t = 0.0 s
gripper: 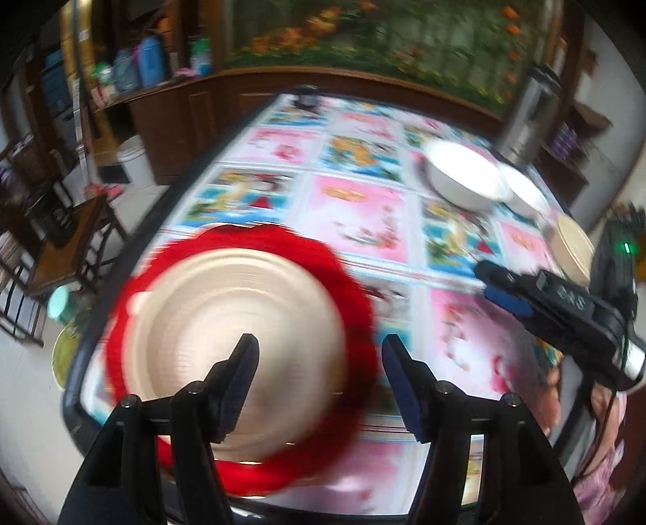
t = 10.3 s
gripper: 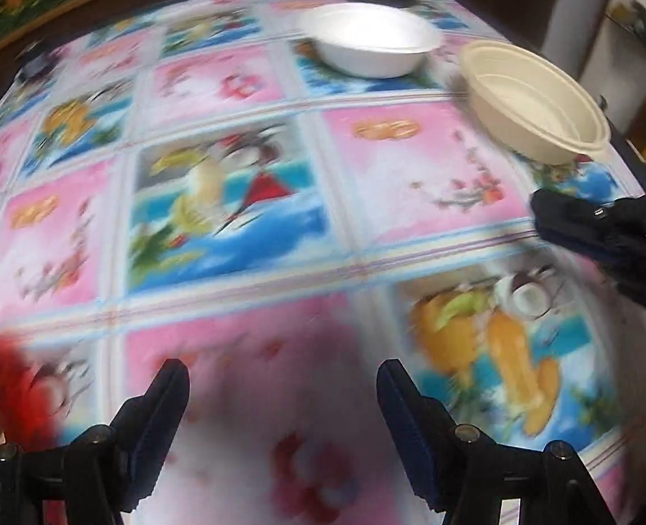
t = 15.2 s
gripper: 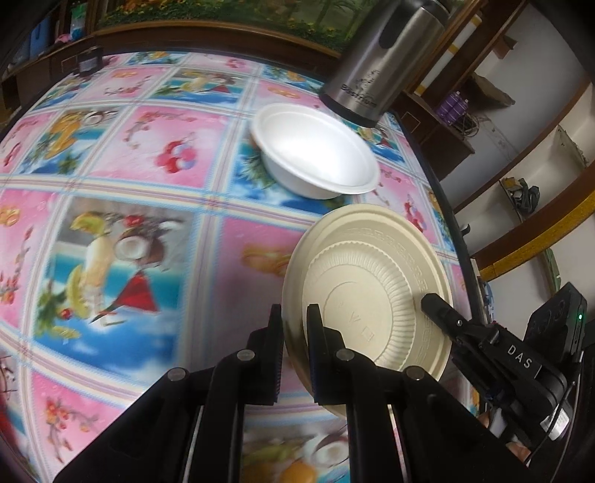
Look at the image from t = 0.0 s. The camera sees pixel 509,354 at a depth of 19 centimetres.
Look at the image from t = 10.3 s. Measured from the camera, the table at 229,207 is 21 centimetres away.
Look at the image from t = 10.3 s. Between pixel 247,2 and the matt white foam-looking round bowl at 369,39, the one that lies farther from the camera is pixel 247,2.
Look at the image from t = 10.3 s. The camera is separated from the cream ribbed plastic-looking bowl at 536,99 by 27 centimetres.
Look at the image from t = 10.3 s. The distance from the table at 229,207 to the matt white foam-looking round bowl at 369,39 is 24 centimetres.
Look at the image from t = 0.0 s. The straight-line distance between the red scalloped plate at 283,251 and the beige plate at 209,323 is 8 centimetres.
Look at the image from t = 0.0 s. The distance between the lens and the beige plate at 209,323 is 18 centimetres.
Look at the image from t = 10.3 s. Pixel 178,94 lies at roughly 27 centimetres from the camera.
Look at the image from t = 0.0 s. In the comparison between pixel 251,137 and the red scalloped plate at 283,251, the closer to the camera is the red scalloped plate at 283,251.
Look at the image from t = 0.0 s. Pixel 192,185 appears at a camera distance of 30 centimetres.
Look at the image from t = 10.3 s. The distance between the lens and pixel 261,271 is 19 centimetres.
